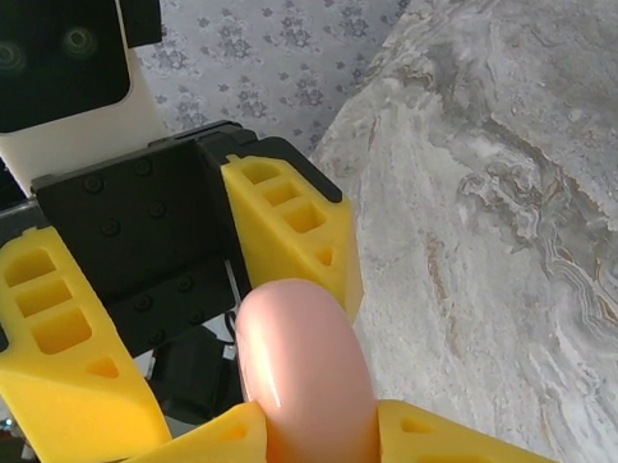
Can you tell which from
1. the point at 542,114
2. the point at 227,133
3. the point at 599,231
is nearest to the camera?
the point at 227,133

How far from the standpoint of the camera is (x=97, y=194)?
15.6 centimetres

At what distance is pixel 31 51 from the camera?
0.127m

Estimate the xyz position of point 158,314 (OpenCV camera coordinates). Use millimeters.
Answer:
(-52, 29, 174)

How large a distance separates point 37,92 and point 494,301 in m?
0.330

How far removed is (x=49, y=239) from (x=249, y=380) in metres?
0.072

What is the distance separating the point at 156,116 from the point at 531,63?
0.380 m

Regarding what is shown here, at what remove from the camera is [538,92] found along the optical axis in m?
0.417

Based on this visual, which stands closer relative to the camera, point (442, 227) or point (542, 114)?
point (542, 114)

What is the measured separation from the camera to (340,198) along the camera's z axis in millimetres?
147

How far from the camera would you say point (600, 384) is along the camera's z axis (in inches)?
11.29

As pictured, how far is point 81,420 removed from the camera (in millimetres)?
101

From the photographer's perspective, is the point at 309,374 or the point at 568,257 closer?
the point at 309,374

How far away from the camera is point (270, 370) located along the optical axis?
84mm

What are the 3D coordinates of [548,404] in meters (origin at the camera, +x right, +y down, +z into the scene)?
(0.150, 0.109, 0.307)

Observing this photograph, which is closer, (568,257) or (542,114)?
(568,257)

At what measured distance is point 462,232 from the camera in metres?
0.425

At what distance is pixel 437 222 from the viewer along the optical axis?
1.492 ft

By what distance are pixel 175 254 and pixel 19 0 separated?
8.7cm

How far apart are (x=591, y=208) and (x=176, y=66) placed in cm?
53.7

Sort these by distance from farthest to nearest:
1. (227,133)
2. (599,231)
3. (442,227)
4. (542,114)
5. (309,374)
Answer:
(442,227), (542,114), (599,231), (227,133), (309,374)

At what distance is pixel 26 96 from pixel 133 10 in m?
0.038

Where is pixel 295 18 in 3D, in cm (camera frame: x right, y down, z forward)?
(-1.8, -29.2, 68.6)
